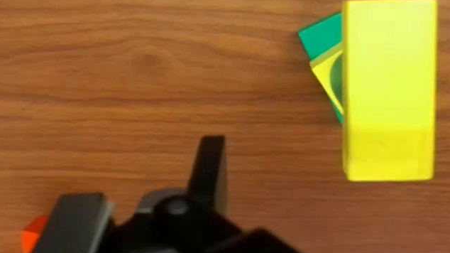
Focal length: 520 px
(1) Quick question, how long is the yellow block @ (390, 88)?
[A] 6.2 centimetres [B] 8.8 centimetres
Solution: [A] 6.2 centimetres
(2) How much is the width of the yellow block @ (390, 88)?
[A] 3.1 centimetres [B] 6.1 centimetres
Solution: [A] 3.1 centimetres
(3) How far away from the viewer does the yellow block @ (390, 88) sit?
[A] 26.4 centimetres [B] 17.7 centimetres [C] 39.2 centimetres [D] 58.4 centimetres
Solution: [B] 17.7 centimetres
